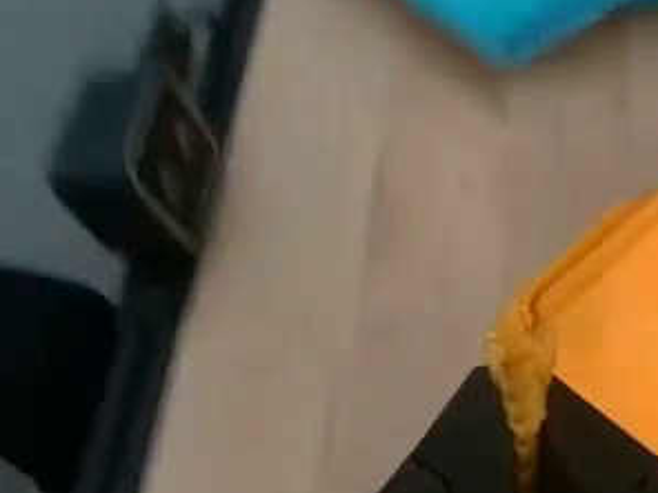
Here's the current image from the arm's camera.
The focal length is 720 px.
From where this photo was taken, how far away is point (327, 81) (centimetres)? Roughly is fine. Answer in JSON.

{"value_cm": 29}

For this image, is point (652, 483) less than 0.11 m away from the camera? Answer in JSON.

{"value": true}

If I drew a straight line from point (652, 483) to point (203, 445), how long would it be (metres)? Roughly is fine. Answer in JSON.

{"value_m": 0.17}

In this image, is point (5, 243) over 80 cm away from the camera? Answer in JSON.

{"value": true}

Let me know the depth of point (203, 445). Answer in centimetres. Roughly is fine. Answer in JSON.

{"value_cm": 22}

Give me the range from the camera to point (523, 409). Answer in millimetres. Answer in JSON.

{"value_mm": 87}

